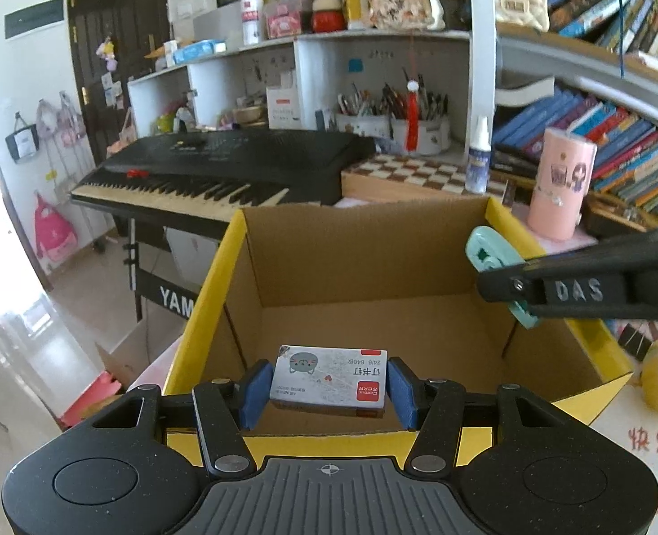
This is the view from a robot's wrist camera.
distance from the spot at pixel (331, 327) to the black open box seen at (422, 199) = Black open box not visible
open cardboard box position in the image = (366, 262)
